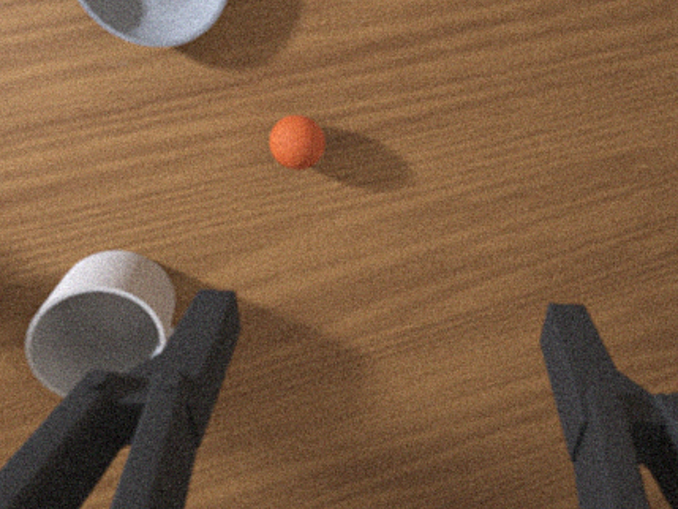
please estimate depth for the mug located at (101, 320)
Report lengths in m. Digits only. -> 0.488
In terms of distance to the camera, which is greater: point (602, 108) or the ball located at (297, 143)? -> point (602, 108)
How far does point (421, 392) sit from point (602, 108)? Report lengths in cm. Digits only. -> 32.5
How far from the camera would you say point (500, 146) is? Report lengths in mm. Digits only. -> 504
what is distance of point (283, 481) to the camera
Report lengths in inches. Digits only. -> 22.6
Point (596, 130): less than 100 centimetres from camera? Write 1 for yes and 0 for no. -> 1
